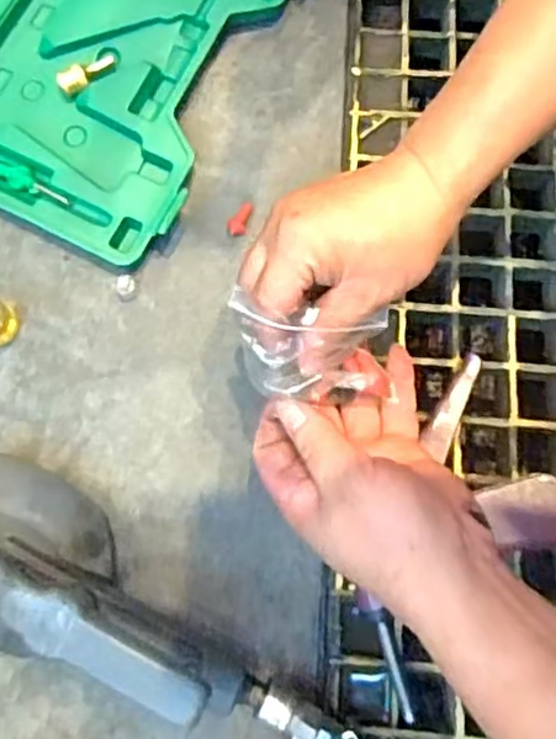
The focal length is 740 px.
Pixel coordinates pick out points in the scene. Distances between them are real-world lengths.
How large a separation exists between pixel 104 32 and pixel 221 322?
0.807ft

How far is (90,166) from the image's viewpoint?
530 mm

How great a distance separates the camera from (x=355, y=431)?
40.9cm

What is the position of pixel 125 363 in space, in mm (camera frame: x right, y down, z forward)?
(-108, -9, 524)

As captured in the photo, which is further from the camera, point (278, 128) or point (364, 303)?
point (278, 128)

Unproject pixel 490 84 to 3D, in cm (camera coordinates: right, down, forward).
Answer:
(9.9, -13.5, 32.6)

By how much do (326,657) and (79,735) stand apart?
0.516ft

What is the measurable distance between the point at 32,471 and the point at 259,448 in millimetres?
173

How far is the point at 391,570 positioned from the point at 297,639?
18.0cm

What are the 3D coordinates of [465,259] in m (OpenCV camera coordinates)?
(0.136, -0.085, 0.530)

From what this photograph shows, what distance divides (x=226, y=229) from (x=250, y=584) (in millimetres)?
241

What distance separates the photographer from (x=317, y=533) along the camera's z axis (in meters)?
0.36

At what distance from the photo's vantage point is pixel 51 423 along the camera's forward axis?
1.702ft

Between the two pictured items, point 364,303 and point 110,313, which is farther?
point 110,313

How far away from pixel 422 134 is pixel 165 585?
0.33 metres

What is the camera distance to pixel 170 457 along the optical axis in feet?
1.70

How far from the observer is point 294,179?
0.54 meters

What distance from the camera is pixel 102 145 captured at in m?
0.53

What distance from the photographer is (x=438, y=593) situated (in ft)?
1.09

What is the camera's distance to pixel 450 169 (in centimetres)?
34.2
